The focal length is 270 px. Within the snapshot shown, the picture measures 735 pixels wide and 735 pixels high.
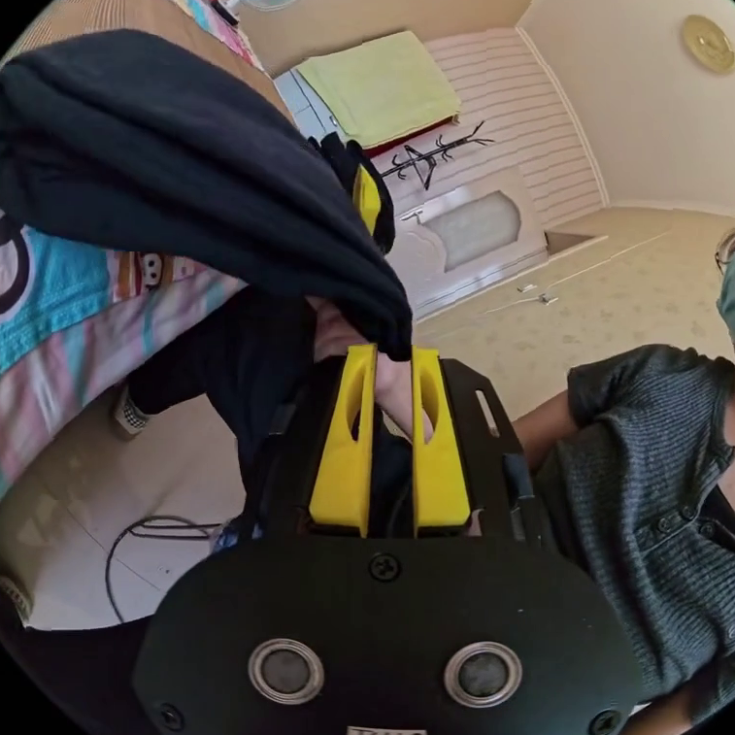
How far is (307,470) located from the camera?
0.075 m

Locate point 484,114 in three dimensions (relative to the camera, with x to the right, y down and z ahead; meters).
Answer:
(1.114, -2.588, 1.889)

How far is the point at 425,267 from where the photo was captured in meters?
2.653

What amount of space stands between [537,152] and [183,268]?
3.432 metres

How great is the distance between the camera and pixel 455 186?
2.274 m

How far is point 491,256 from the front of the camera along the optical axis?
8.365 ft

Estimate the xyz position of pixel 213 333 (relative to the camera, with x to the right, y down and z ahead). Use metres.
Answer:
(-0.286, -0.059, 0.467)

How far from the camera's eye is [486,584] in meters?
0.042

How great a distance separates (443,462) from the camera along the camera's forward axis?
0.074 m

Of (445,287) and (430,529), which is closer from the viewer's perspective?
(430,529)

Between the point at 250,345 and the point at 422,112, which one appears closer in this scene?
the point at 250,345

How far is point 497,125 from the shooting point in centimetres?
193.6

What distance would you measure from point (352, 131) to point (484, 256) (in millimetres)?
1776

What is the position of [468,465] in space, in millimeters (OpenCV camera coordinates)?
(28, 28, 72)

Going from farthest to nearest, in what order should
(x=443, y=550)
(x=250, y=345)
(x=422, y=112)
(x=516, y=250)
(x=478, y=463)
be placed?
1. (x=516, y=250)
2. (x=422, y=112)
3. (x=250, y=345)
4. (x=478, y=463)
5. (x=443, y=550)

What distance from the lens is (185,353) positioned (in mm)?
478

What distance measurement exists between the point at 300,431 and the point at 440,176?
9.663 feet

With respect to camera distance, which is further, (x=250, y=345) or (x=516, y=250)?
(x=516, y=250)

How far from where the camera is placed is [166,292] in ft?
0.977

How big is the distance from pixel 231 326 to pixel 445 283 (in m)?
2.604

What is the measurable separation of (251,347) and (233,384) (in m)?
0.074

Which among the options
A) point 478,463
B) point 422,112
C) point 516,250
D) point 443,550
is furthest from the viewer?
point 516,250

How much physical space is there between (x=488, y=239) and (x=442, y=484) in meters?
3.018
